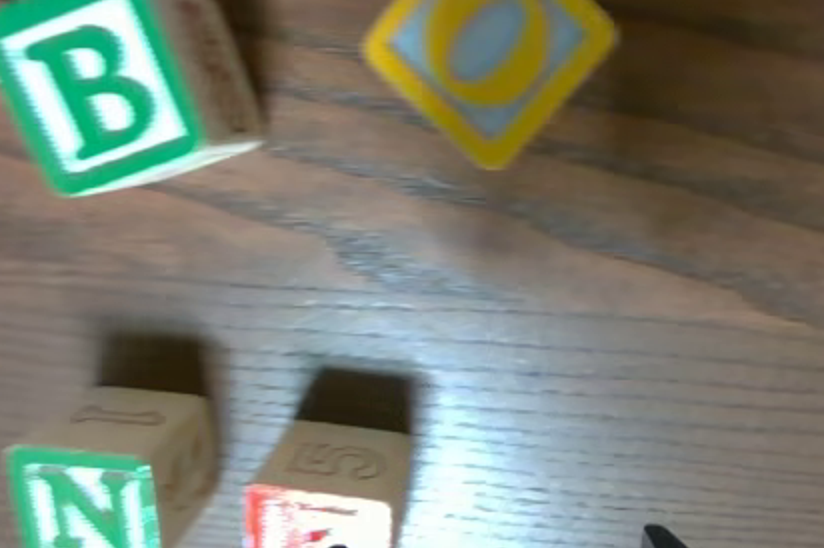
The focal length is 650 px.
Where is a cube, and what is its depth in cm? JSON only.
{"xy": [119, 73], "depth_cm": 10.5}
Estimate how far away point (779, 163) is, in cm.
13.5
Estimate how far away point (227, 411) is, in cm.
16.0
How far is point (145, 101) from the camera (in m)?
0.11
